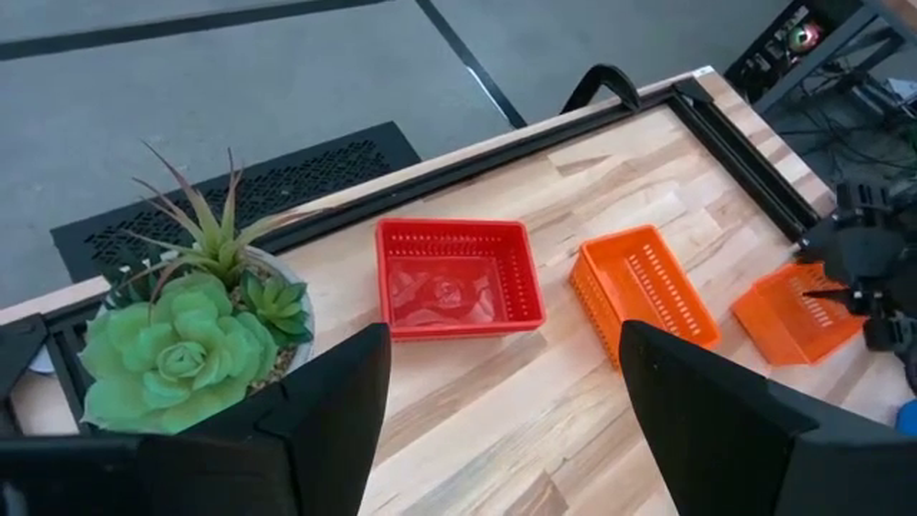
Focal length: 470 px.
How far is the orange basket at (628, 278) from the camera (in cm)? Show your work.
Real size ≈ 12.4 cm
Opposite edges: (592, 323), (685, 276)
Size in the image = √((685 − 592)² + (323 − 276)²) = 104 px
Depth = focal length × real size ÷ size in the image = 470 × 12.4 ÷ 104 = 56.0 cm
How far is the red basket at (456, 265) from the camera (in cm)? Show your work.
Real size ≈ 12.0 cm
Opposite edges: (460, 221), (460, 337)
Size in the image = 337 − 221 = 116 px
Depth = focal length × real size ÷ size in the image = 470 × 12.0 ÷ 116 = 48.6 cm
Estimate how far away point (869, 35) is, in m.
2.417
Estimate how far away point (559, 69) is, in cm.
218.2
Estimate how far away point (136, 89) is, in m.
1.454
